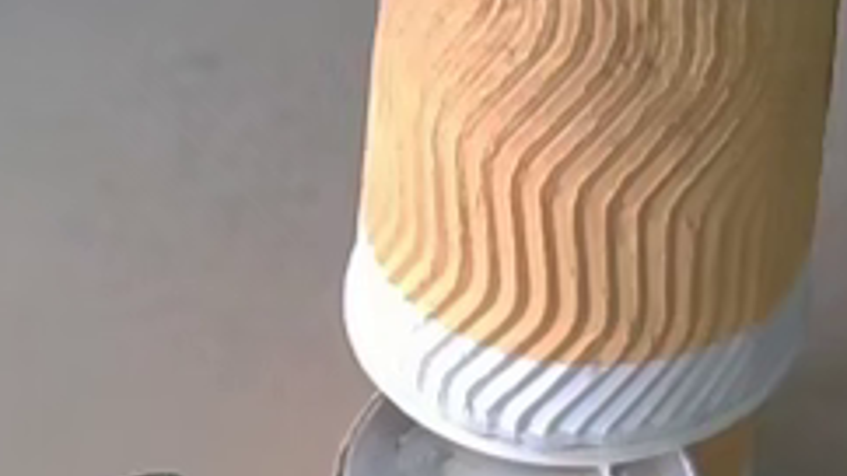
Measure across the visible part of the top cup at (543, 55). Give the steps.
Real size ≈ 5.3 cm
Edges: (381, 35), (829, 91)
Size in pixels = sqrt((829 - 381)^2 + (91 - 35)^2) = 451 px
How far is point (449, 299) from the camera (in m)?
0.168
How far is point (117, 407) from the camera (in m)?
0.299
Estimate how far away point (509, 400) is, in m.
0.172
